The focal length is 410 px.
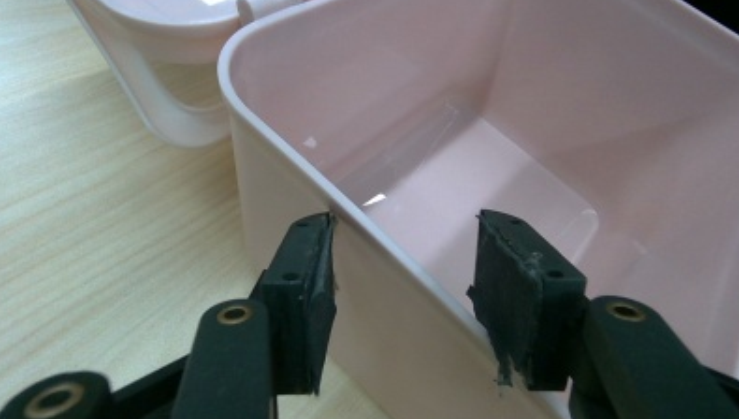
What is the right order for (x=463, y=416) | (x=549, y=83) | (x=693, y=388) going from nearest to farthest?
1. (x=693, y=388)
2. (x=463, y=416)
3. (x=549, y=83)

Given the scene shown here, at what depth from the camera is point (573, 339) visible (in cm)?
7.1

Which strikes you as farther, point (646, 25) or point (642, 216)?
point (642, 216)

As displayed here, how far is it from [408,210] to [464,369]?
163 millimetres

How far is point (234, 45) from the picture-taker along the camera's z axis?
9.9cm

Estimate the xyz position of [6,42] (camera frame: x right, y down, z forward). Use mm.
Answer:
(-224, -103, 253)

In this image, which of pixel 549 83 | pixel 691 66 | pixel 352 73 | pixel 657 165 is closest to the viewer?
pixel 352 73

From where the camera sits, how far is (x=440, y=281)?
23.1 centimetres

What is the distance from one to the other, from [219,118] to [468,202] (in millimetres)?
158

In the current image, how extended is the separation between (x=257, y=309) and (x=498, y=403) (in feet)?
0.195

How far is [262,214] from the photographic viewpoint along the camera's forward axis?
0.492ft

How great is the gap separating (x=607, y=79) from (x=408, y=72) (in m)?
0.119

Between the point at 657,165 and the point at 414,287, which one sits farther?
the point at 657,165

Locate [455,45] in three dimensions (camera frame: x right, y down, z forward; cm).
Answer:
(5.2, -9.9, 24.7)

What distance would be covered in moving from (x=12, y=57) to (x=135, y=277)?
170 millimetres

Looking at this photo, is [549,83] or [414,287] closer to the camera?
[414,287]

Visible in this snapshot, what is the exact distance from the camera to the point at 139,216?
21.5 cm

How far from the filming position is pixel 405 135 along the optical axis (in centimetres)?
27.1

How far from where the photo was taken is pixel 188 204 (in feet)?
0.736

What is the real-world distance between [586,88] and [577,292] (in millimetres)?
222

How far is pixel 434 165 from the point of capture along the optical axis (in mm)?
276

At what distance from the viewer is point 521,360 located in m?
0.075

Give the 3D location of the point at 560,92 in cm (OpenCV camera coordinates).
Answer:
(12.3, -7.5, 25.9)
